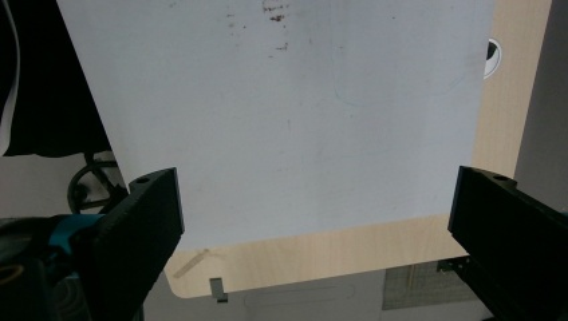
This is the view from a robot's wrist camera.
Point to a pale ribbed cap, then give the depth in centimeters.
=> Not in frame.
Point to the sheet.
=> 302,121
